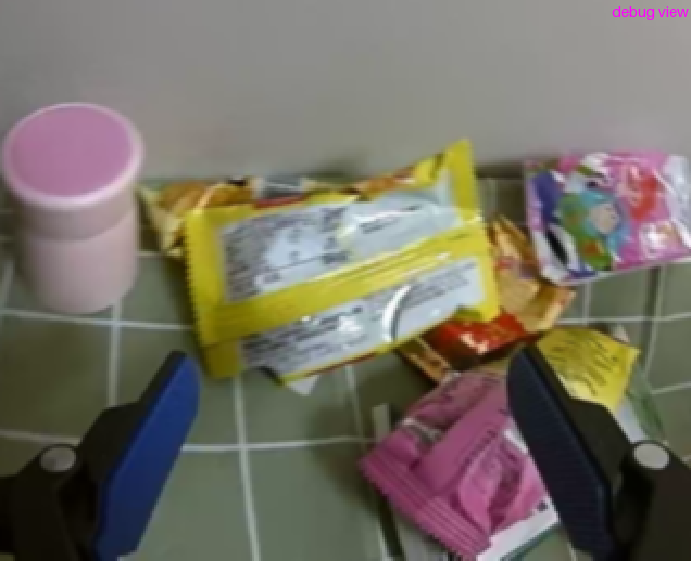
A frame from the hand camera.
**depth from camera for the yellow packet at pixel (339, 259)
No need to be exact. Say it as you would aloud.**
Nineteen centimetres

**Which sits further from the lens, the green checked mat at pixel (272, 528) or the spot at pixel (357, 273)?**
The spot at pixel (357, 273)

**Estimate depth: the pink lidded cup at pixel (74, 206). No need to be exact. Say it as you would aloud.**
Fourteen centimetres

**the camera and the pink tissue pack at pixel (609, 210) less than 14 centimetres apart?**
No

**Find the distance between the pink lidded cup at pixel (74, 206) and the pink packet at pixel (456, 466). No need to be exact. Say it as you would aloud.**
Fifteen centimetres

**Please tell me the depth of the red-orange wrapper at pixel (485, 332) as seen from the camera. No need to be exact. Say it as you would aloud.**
Twenty-one centimetres

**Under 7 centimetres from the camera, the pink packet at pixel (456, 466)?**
No

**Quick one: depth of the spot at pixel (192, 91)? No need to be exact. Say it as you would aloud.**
Nineteen centimetres

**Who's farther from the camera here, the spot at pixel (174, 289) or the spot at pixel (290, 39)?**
The spot at pixel (174, 289)

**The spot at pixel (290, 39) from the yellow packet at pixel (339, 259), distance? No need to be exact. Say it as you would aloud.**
Nine centimetres

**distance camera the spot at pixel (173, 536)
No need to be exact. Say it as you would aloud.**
Fifteen centimetres

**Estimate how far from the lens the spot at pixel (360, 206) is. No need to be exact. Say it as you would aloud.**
Nineteen centimetres

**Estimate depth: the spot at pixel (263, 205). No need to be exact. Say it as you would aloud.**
Nineteen centimetres

